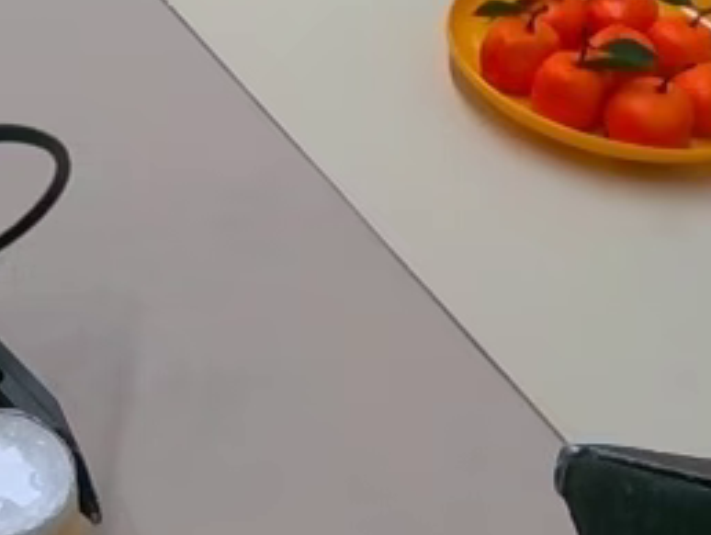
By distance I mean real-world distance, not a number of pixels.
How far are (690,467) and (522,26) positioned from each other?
0.556 meters

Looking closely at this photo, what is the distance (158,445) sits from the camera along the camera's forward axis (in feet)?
1.342

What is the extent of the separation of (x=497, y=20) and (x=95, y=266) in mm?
288

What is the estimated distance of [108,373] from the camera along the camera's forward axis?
43.1cm

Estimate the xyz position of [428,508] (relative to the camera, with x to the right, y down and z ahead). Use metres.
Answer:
(0.027, 0.090, 0.413)

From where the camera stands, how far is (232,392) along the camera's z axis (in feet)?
1.433

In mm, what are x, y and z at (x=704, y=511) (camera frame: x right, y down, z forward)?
(25, 18, 82)

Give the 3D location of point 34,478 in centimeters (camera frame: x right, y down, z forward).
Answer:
(-8.7, 5.7, 28.6)

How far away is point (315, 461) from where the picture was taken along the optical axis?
1.375 feet

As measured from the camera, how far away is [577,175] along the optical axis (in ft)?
1.939

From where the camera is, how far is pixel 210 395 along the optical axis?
1.421ft

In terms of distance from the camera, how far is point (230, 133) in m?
0.571

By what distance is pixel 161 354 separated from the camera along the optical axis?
0.445 metres

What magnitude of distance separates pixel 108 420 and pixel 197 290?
0.279 ft

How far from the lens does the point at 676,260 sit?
552mm
